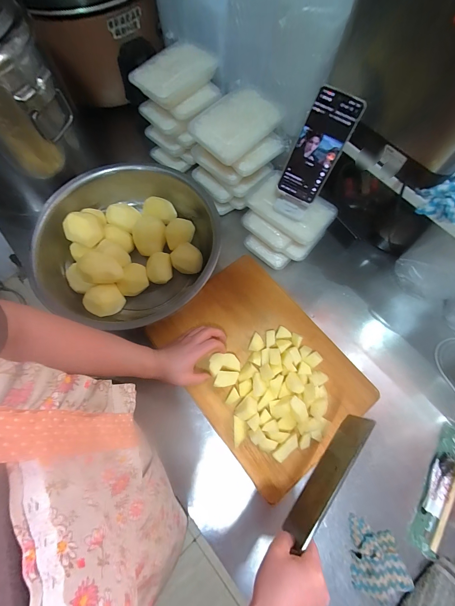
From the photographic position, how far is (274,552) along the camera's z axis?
12.58 inches

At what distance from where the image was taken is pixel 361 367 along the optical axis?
1.810 ft

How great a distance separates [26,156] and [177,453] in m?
0.694

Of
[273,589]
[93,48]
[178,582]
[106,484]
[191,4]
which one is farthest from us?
[178,582]

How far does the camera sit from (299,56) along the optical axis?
1.438 feet

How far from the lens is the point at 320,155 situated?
1.455 feet

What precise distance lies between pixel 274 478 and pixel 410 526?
250mm

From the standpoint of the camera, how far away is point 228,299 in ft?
1.953

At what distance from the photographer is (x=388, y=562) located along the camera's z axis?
0.436 metres

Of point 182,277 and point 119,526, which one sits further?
point 182,277

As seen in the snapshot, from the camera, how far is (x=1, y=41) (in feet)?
1.360

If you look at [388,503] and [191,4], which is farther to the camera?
[191,4]

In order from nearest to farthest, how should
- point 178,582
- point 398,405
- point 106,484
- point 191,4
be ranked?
point 106,484 < point 398,405 < point 191,4 < point 178,582

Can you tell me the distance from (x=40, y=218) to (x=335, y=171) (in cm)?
67.8

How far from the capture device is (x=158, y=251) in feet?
1.989

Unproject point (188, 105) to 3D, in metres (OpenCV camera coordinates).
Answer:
(-0.082, -0.415, 0.556)

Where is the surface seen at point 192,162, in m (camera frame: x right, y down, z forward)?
(-0.093, -0.372, 0.702)

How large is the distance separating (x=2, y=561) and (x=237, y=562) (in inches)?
17.85

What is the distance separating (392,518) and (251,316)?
1.449 feet

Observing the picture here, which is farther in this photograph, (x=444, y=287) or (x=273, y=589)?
(x=444, y=287)

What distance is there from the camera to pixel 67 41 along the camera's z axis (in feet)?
2.027

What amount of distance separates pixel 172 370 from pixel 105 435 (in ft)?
0.772

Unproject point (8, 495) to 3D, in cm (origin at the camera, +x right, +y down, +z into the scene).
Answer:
(-12.3, 10.8, 14.9)
